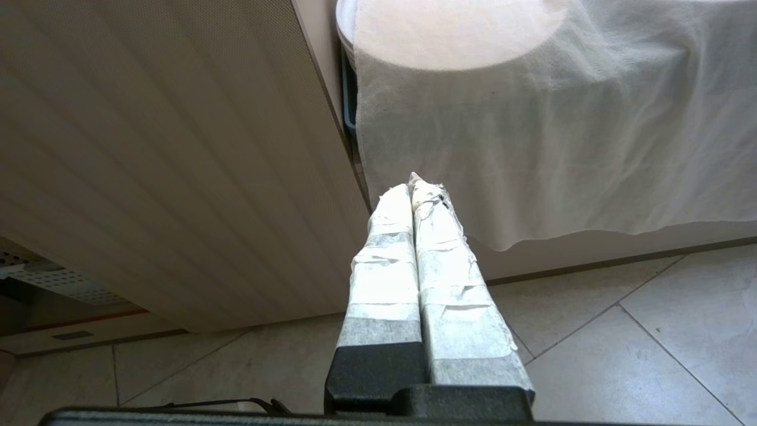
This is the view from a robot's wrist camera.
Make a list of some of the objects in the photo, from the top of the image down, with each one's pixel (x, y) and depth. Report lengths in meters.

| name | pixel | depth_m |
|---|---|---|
| white round container | [348, 35] | 0.373 |
| dark plastic tray | [349, 80] | 0.396 |
| white cloth | [540, 119] | 0.379 |
| beige ribbed cabinet | [188, 160] | 0.356 |
| white perforated basket | [70, 284] | 0.685 |

